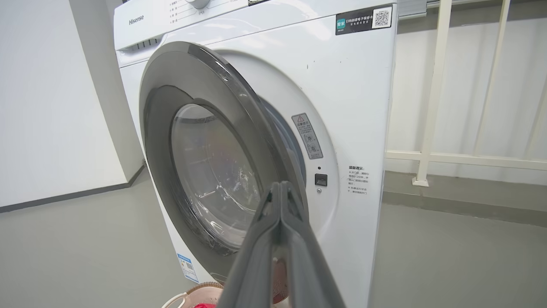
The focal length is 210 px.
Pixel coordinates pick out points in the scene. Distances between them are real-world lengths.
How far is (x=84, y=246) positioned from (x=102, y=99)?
0.914m

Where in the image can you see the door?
[204,170]

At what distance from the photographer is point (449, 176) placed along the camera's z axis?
1067mm

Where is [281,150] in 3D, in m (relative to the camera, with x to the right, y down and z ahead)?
(0.008, -0.003, 0.206)

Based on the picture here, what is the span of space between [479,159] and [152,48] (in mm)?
1263

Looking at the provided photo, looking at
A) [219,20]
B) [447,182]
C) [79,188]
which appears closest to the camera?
[219,20]

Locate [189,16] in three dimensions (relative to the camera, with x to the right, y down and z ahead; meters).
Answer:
(-0.151, -0.248, 0.373)

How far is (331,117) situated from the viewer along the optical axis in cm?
31.0

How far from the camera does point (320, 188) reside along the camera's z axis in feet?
1.235

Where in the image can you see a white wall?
[47, 106]

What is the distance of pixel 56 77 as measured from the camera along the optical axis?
122.2cm

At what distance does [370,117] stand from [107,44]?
1.701m

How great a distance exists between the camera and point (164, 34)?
16.18 inches

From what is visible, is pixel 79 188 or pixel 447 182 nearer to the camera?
pixel 447 182

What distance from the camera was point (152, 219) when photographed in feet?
3.663

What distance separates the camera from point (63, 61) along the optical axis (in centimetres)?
119.1

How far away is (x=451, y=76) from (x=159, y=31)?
1.072m

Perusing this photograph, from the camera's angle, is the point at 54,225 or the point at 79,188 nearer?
the point at 54,225

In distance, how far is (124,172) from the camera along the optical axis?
4.824 feet
